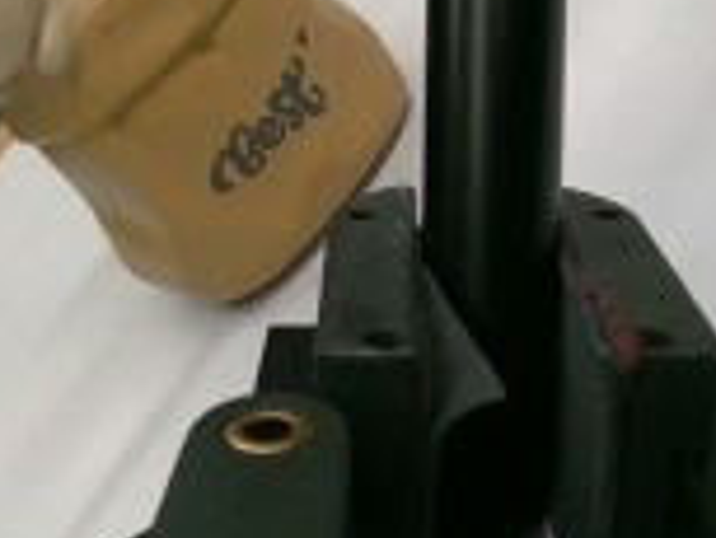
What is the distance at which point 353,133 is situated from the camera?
234 millimetres

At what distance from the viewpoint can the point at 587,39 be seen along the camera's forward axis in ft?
0.732

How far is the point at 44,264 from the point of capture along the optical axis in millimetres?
335

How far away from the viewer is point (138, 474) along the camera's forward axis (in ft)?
0.768

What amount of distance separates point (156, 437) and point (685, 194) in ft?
0.429

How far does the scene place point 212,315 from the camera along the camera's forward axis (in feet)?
0.832

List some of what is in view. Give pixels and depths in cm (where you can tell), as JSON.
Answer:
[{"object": "brush handle", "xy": [493, 86]}, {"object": "tan holder", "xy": [217, 95], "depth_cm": 21.3}]

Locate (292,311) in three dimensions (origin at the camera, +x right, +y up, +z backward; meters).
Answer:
(-0.015, -0.009, -0.234)

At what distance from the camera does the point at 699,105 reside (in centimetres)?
19.1

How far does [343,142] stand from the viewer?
0.233 metres

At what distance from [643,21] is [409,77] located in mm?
67

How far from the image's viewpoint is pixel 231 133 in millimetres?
217

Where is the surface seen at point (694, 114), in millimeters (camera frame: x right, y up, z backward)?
(64, 29, -190)
